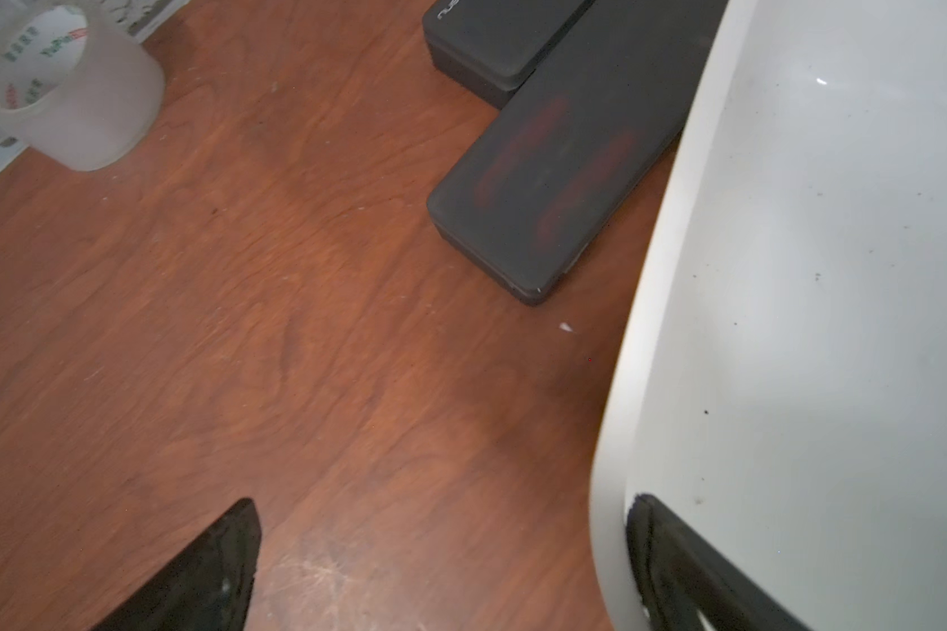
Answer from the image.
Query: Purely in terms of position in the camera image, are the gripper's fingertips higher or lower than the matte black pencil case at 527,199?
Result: Lower
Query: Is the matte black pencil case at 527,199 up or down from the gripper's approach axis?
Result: Up
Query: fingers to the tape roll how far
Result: 32.0 cm
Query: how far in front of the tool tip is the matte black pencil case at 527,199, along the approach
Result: 10.8 cm
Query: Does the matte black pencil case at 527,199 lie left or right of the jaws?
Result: Right
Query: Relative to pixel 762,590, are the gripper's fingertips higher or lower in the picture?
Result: Higher
